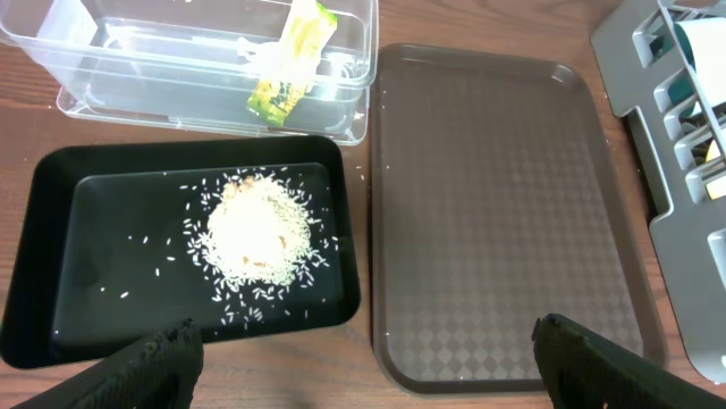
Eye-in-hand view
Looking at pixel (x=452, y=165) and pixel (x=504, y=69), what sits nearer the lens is pixel (x=452, y=165).
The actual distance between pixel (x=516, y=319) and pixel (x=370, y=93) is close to 12 in.
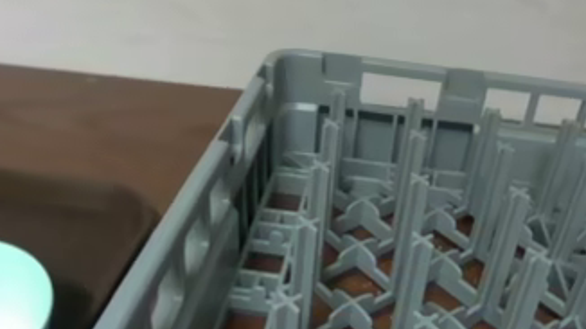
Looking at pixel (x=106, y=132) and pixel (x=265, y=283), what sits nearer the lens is pixel (x=265, y=283).
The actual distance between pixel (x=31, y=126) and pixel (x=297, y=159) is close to 9 in.
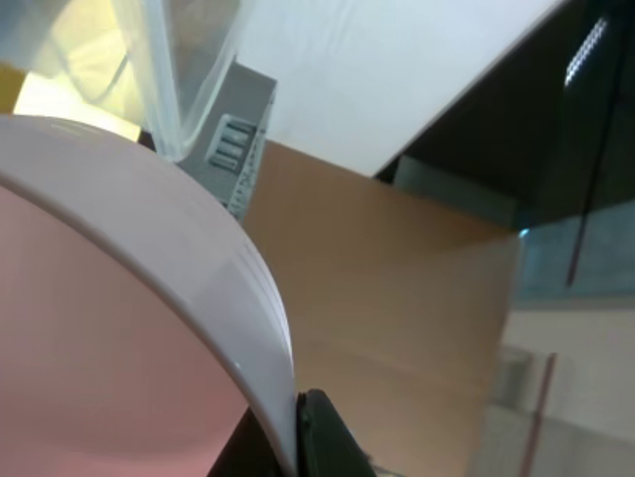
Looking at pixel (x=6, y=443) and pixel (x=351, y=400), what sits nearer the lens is pixel (x=6, y=443).
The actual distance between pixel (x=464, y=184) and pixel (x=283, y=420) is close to 55 in.
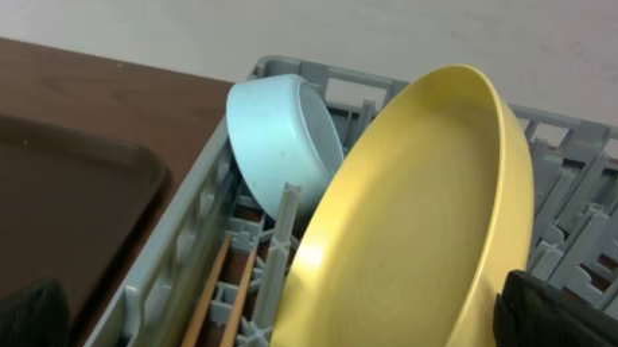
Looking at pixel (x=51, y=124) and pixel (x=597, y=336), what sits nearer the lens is pixel (x=597, y=336).
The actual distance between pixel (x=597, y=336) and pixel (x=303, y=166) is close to 9 in.
